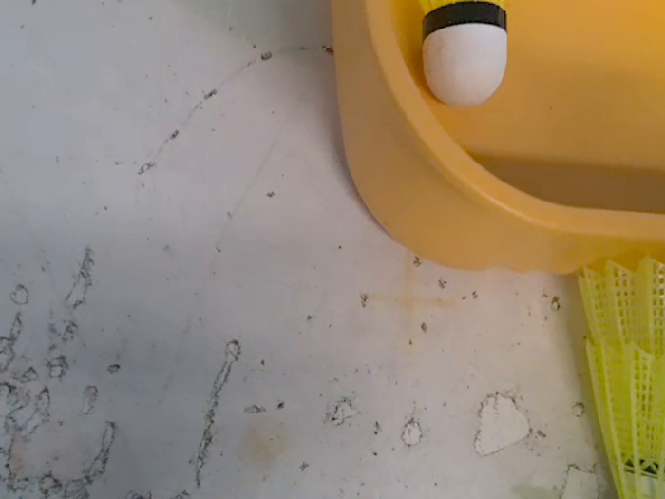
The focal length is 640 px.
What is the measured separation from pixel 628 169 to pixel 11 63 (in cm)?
20.5

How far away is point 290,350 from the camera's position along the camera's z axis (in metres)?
0.193

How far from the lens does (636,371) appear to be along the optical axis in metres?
0.184

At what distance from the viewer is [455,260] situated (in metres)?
0.201

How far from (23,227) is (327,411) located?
0.098m

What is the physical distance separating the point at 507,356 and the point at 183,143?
0.120 metres

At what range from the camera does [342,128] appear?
221 mm

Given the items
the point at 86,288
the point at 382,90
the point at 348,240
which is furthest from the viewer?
the point at 348,240

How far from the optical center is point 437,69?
0.711ft

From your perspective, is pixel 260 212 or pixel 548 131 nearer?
pixel 260 212

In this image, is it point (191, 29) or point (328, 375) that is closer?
point (328, 375)

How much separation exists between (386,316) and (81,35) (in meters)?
0.118

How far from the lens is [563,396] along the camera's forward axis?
0.688 ft

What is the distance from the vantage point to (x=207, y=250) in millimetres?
198

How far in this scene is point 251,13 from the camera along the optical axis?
0.225 meters

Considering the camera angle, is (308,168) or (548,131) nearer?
(308,168)

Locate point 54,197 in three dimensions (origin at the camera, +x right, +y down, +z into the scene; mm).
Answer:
(-78, -12, 192)

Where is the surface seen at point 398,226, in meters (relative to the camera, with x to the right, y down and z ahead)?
(0.020, -0.005, 0.199)

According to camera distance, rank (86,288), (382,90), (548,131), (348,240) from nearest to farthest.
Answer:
(382,90)
(86,288)
(348,240)
(548,131)

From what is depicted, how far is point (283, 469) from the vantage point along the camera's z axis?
182 mm

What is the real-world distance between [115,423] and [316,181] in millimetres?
93

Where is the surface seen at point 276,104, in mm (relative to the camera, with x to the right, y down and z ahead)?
(-17, -40, 218)

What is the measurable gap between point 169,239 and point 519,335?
116mm
